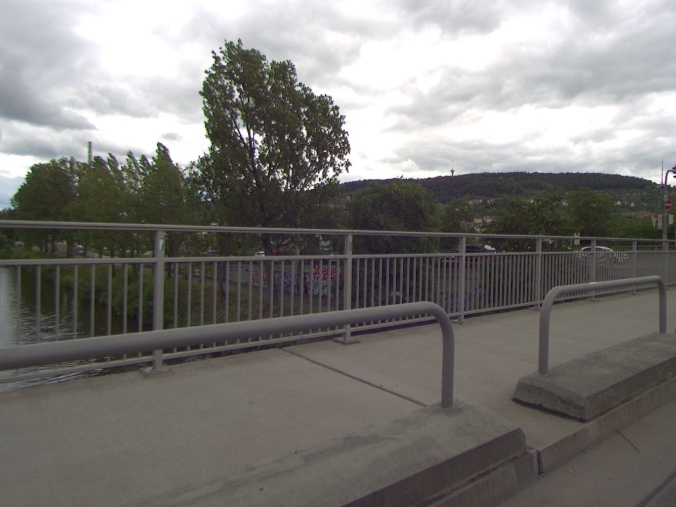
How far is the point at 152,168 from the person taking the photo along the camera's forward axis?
7384cm

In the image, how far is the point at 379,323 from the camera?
40.0 m

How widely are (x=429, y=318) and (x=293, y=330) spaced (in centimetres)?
1187

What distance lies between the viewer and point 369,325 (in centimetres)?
3474

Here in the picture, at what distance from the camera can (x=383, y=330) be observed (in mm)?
37701

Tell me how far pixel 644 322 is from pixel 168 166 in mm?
62506

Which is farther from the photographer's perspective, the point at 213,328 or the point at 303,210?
the point at 303,210

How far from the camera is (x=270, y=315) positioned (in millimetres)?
48942

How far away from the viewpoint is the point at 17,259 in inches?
153

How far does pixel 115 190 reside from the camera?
246 feet

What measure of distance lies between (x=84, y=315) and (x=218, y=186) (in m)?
43.6

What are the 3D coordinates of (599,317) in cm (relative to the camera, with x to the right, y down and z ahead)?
(425, 101, 782)

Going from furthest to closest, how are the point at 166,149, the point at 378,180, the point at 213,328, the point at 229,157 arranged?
the point at 166,149, the point at 213,328, the point at 229,157, the point at 378,180

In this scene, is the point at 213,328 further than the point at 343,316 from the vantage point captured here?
Yes

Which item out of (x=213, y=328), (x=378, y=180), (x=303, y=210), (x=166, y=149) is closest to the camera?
(x=378, y=180)

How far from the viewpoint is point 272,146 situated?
48578mm

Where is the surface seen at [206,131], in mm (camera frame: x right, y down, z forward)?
(-11586, -10349, 43542)

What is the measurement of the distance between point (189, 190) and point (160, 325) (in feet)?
48.7

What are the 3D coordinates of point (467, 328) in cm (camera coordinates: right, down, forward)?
(1019, 565, 3840)

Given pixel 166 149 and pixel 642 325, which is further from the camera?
pixel 166 149

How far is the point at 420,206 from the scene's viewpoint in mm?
36221

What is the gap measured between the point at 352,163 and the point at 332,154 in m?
4.99

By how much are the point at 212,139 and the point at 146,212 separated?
24561 millimetres
